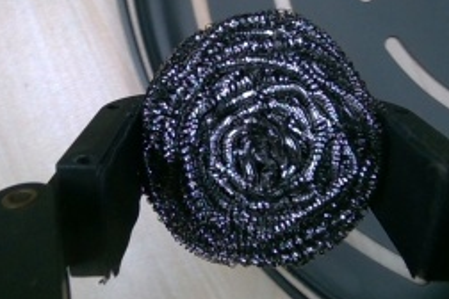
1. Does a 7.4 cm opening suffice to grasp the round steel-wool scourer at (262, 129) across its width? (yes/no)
Yes.
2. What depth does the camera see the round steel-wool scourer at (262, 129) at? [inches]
2.8
